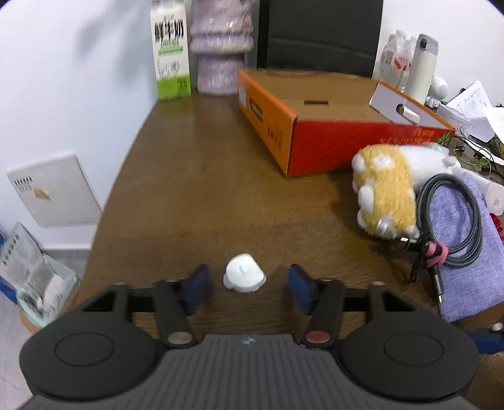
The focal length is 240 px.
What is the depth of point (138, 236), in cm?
19.2
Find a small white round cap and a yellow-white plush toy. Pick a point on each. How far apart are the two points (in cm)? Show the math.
Small white round cap: pixel (244, 278), depth ≈ 15.4 cm
Yellow-white plush toy: pixel (387, 189), depth ≈ 16.7 cm
Difference across the image ≈ 13.1 cm
Depth difference = 16.7 − 15.4 = 1.3 cm
Distance = √(difference across the image² + depth difference²) = √(13.1² + 1.3²) = 13.2 cm
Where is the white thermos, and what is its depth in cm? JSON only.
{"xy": [423, 66], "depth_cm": 37.1}
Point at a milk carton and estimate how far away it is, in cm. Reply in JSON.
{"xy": [170, 47], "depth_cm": 36.6}
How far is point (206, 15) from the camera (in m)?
0.317
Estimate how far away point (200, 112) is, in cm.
38.2
